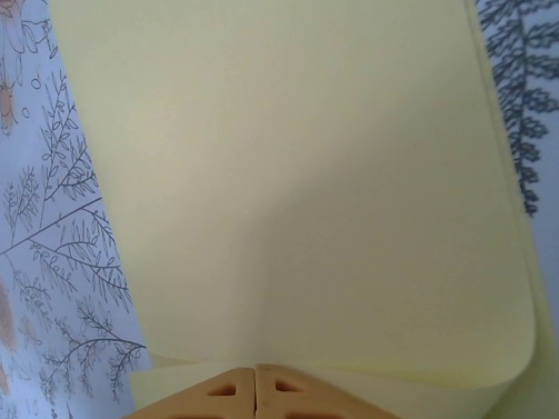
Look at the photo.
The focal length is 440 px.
Question: Estimate the distance between the camera and point (x=30, y=375). Give it in inches.
Answer: 8.2 inches

Question: How far does point (x=103, y=266) lie from the point of view of this shot in inches?
Answer: 5.3 inches

Question: i need the depth for point (x=503, y=315)
Give it in inches.
Answer: 2.3 inches

Question: Depth of point (x=10, y=282) from the viewer in inches?
Answer: 8.0 inches

